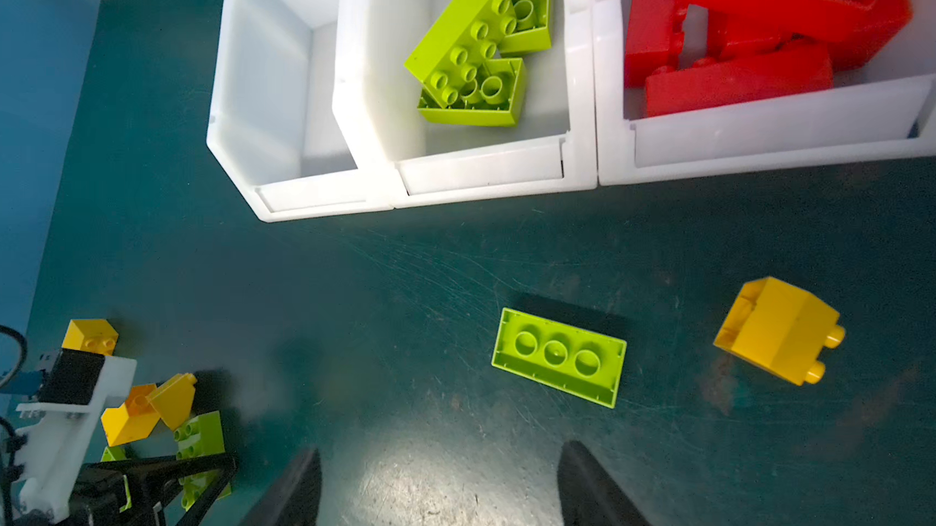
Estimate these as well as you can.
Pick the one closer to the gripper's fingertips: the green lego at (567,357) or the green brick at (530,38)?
the green lego
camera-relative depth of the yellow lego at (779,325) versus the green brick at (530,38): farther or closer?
closer
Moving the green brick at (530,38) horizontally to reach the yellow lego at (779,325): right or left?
right
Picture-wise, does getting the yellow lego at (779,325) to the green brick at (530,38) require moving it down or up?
up
